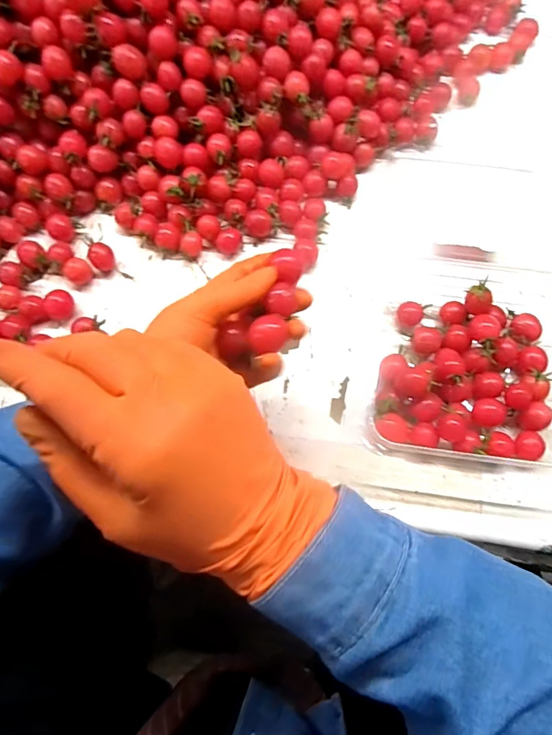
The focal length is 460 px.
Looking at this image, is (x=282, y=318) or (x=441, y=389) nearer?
(x=282, y=318)

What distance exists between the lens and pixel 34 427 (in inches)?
7.53

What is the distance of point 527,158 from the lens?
0.497 meters

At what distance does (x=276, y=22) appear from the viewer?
453 mm

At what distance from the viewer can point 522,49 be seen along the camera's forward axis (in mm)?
534

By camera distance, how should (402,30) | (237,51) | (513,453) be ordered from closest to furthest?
1. (513,453)
2. (237,51)
3. (402,30)

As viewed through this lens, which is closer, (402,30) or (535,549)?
(535,549)

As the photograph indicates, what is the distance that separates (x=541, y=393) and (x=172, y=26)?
46.4 cm

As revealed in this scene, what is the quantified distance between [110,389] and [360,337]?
29.2 centimetres

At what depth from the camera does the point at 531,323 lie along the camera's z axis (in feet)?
1.321

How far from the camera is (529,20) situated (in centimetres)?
54.8

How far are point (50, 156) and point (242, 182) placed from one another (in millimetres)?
183

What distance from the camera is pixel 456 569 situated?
8.17 inches

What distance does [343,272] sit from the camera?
0.459 metres

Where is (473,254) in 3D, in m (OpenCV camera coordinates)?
(0.190, -0.106, 0.436)

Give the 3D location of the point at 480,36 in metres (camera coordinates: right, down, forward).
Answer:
(0.243, -0.387, 0.554)

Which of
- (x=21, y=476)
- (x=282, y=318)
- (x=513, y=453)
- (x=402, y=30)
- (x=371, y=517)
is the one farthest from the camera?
(x=402, y=30)

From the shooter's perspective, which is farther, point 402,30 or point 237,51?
point 402,30

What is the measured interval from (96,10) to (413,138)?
12.31 inches

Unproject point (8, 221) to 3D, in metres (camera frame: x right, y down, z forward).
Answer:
(-0.255, -0.138, 0.474)

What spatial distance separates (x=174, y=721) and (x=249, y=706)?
0.057 m

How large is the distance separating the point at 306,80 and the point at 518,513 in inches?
17.38

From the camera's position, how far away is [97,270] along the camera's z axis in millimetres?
471
